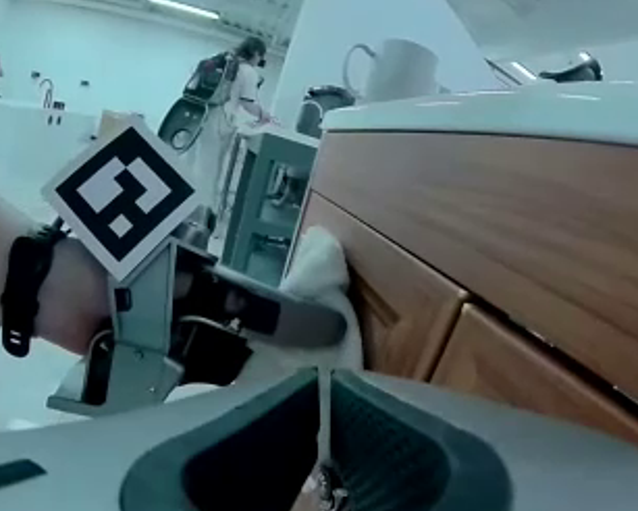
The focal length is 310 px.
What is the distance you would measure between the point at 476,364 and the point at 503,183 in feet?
0.262

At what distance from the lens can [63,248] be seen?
134 millimetres

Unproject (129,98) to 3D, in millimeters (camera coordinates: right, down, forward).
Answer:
(-3634, -2866, 4935)

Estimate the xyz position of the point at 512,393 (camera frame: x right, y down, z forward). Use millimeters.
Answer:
(73, 55, 106)

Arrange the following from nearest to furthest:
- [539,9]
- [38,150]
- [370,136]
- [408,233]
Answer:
1. [408,233]
2. [370,136]
3. [38,150]
4. [539,9]

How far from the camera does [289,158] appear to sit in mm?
1065

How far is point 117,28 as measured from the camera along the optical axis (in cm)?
436.5

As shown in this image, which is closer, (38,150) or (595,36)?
(38,150)

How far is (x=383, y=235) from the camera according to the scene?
21.5 centimetres

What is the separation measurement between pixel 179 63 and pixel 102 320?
655.9cm

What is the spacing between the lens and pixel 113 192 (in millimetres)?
130

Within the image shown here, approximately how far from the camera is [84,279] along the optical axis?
0.136 meters

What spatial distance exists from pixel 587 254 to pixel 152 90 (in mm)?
6660

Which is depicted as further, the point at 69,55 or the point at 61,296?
the point at 69,55

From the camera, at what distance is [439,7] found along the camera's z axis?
3569mm

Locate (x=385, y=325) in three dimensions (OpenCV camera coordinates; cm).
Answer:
(4.2, 4.5, 19.6)

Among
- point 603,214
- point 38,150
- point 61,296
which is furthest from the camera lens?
point 38,150

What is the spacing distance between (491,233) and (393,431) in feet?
0.303

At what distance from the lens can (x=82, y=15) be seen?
404.9 cm

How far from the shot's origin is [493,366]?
0.117 m

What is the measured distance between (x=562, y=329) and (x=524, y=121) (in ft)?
0.292

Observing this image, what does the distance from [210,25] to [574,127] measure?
22.368ft

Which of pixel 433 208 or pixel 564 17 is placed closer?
pixel 433 208
